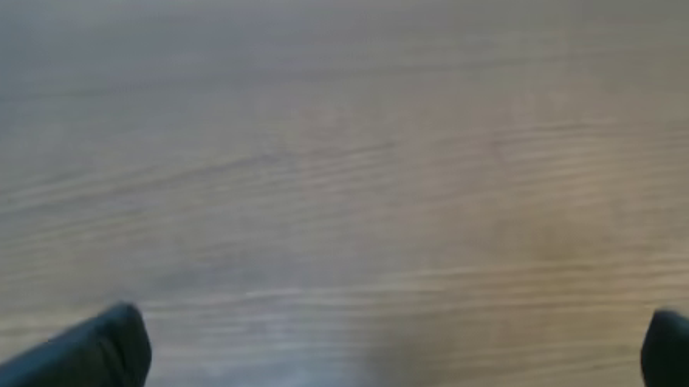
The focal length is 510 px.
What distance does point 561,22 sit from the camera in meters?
0.49

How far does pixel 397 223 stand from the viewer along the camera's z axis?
396 millimetres

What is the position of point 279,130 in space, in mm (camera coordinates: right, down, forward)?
(-56, -55, 450)

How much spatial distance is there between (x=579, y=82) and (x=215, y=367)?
1.279 ft

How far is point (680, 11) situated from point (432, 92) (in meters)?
0.29

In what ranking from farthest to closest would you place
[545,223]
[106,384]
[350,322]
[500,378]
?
[545,223] → [350,322] → [500,378] → [106,384]

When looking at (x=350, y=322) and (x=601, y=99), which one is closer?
(x=350, y=322)

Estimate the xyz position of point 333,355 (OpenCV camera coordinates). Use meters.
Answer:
(-0.006, 0.110, 0.350)

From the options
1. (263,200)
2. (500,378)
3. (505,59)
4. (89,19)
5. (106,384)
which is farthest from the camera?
(89,19)

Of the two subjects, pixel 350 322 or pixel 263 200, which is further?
pixel 263 200

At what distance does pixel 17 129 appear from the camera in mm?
472

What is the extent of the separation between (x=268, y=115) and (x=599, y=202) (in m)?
0.29

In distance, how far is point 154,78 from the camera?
492 millimetres

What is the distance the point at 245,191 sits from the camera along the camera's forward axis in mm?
422

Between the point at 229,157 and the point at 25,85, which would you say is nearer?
the point at 229,157

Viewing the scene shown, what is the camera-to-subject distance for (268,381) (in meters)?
0.34

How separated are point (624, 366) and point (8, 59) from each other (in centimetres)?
60.1

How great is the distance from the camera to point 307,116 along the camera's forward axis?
45.5 centimetres

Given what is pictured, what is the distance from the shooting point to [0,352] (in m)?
0.37

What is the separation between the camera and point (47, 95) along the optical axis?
49.1 cm

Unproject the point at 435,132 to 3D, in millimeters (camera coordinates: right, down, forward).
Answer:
(80, -53, 436)

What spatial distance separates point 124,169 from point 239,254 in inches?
5.24

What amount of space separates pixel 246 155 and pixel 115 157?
11.3 centimetres
